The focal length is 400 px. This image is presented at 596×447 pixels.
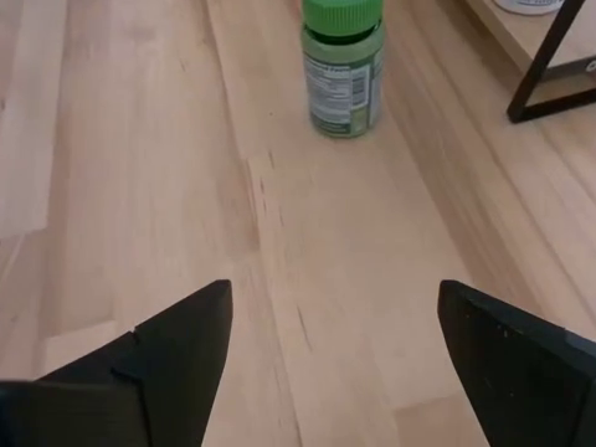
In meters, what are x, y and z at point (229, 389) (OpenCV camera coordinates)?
(-0.036, 0.086, 0.209)

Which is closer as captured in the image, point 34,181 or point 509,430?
point 509,430

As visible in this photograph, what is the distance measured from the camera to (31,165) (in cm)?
30.3

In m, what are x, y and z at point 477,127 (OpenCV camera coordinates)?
(0.123, -0.066, 0.275)

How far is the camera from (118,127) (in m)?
0.31

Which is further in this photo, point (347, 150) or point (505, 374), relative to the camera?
point (347, 150)

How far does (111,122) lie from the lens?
1.037 feet

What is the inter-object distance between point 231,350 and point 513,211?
0.604 ft

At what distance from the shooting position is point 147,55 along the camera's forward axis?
0.35 metres

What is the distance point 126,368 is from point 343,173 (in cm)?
22.1

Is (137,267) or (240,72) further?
(240,72)

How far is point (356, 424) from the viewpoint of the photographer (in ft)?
0.64

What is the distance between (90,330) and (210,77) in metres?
0.21

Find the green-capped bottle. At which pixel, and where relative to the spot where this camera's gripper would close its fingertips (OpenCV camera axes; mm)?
(342, 68), offset (14, -109, 124)

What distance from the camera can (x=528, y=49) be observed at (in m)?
0.24

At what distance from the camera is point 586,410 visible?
58 mm

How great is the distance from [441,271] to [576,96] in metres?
0.15

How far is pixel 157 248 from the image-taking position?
0.26 metres
